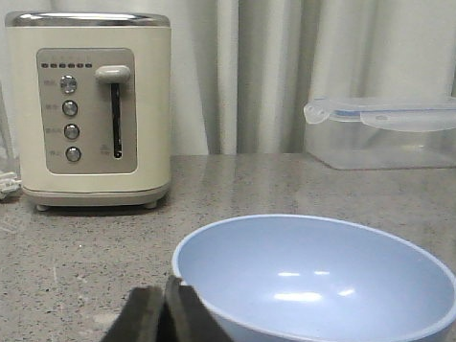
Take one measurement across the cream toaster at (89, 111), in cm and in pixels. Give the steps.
Actual size ≈ 14.0 cm
Endpoints: (15, 111), (170, 111)
Apparent size = 170 − 15 = 155 px
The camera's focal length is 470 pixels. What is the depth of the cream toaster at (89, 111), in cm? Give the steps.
Distance from the camera = focal length × actual size ÷ apparent size = 470 × 14.0 ÷ 155 = 42.5 cm
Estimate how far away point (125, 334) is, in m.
0.09
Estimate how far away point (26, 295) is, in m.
0.32
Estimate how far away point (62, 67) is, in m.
0.40
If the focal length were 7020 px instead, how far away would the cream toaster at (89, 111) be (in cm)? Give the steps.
Distance from the camera = focal length × actual size ÷ apparent size = 7020 × 14.0 ÷ 155 = 634.1 cm
